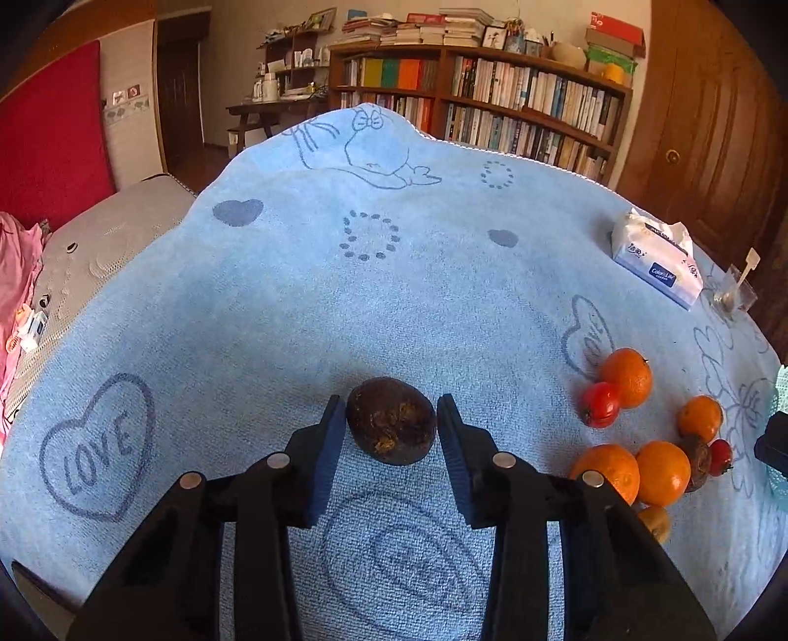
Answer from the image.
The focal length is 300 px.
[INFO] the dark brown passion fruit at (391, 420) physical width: 3.9 centimeters
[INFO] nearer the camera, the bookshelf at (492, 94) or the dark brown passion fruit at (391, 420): The dark brown passion fruit
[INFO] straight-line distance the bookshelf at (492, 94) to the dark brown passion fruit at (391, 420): 142.3 centimeters
